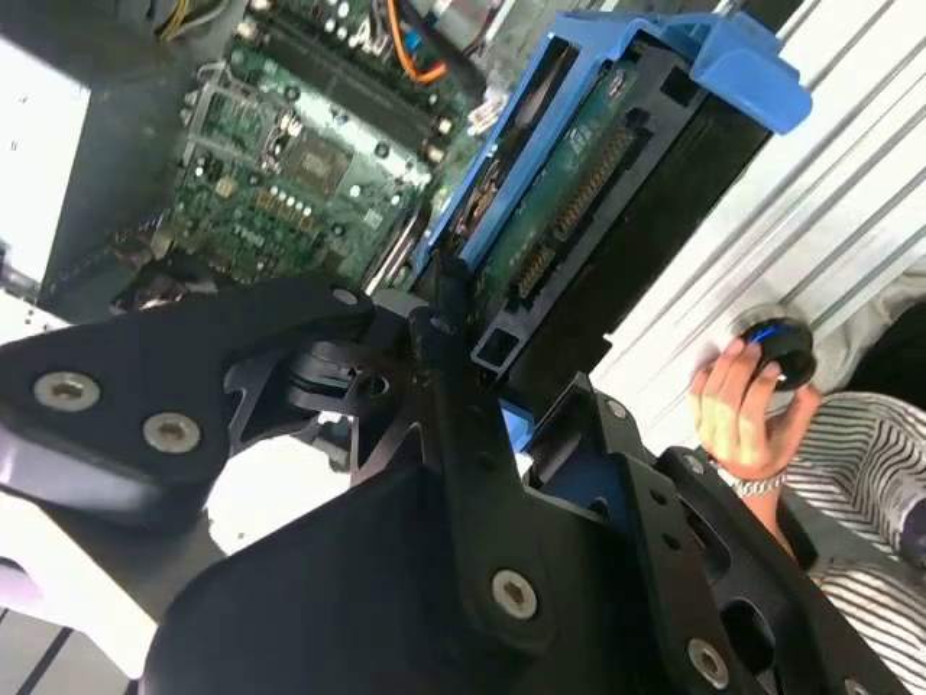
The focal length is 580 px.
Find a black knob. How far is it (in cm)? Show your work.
Location: (786, 339)
Edge pixels: (769, 319), (799, 385)
Apparent size = √((799 - 769)² + (385 - 319)²) = 72 px
True size ≈ 5.9 cm
Depth = focal length × true size / apparent size = 580 × 5.9 / 72 = 47.5 cm
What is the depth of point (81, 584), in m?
0.06
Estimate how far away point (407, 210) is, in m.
0.42
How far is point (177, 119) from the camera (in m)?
0.40
